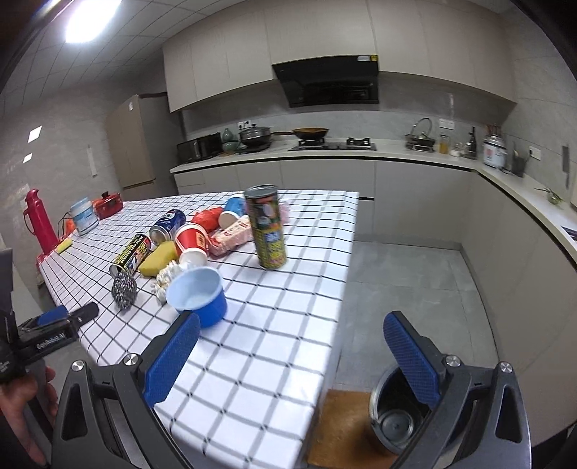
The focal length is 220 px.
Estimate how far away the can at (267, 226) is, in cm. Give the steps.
Actual size ≈ 4.6 cm
Opposite edges: (251, 229), (282, 224)
Size in pixels = √((282 - 251)² + (229 - 224)²) = 31 px
Distance from the camera = focal length · actual size / size in pixels = 220 · 4.6 / 31 = 32.6 cm
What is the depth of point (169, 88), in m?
1.714
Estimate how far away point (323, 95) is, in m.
1.663
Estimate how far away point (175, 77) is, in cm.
162.3
